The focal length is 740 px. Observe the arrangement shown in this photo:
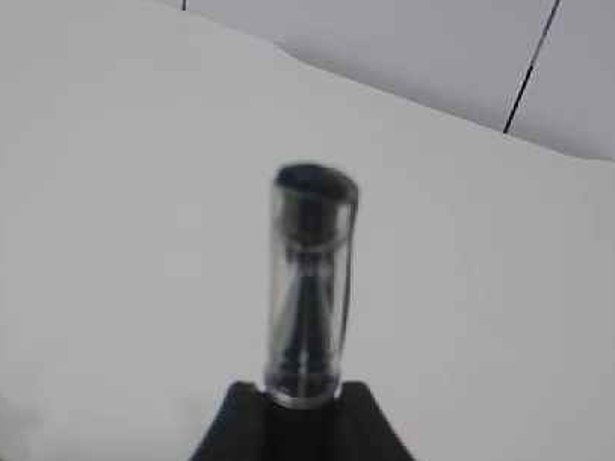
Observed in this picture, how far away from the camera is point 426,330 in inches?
19.78

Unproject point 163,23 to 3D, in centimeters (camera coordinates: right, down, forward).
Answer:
(-16.6, -23.9, 86.2)

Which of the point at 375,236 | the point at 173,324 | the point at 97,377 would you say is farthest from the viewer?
the point at 375,236

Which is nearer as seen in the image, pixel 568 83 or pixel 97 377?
pixel 97 377

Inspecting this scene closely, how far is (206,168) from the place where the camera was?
0.621m

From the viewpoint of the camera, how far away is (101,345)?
44.0 centimetres

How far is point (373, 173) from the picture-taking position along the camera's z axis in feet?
2.186

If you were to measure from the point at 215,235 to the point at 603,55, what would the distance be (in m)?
0.443

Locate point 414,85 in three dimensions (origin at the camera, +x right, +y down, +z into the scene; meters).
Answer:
(0.120, -0.162, 0.834)

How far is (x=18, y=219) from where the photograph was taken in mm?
522

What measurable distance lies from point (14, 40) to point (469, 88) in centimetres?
47.6

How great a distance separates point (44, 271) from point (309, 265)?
0.425 m

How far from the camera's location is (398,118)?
0.765 meters

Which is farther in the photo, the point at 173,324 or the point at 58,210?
the point at 58,210

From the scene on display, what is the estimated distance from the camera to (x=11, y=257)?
488 millimetres

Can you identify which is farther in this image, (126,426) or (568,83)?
(568,83)

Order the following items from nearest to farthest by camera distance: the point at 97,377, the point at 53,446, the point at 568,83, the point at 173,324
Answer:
the point at 53,446 < the point at 97,377 < the point at 173,324 < the point at 568,83

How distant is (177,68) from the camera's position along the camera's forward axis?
0.770 metres

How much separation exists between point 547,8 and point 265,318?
46.0cm

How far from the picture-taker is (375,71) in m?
0.847

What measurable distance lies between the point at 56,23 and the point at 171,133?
25.1cm

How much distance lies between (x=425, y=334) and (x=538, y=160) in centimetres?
31.8

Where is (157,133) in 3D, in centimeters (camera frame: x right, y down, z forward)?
(-13.2, -8.5, 65.4)
